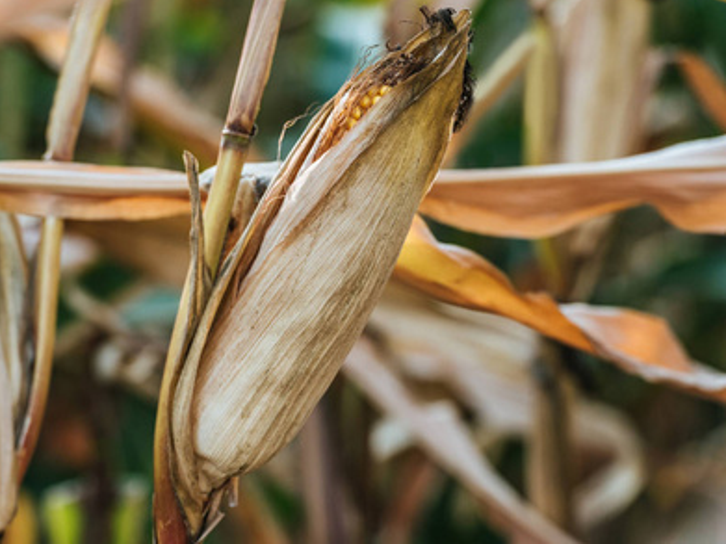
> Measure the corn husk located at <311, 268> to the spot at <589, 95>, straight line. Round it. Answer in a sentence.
My estimate is 15 inches.
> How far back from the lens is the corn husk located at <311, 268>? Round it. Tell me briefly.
Roughly 22 inches from the viewpoint.
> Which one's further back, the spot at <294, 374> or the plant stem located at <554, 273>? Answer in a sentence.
That would be the plant stem located at <554, 273>.
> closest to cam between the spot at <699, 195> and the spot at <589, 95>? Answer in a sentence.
Pretty sure it's the spot at <699, 195>.
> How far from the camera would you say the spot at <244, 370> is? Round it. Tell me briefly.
Around 22 inches.
